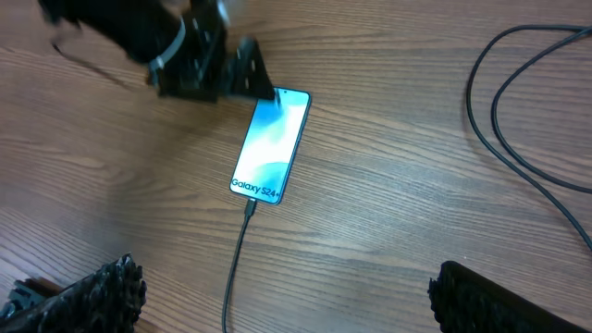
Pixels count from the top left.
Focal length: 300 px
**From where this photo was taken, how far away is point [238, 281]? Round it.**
About 39 cm

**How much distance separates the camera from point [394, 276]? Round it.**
About 34 cm

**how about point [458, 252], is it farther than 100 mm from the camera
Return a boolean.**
True

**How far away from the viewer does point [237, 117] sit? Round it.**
About 44 cm

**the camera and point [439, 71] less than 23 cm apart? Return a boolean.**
False

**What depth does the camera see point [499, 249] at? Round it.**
About 32 cm

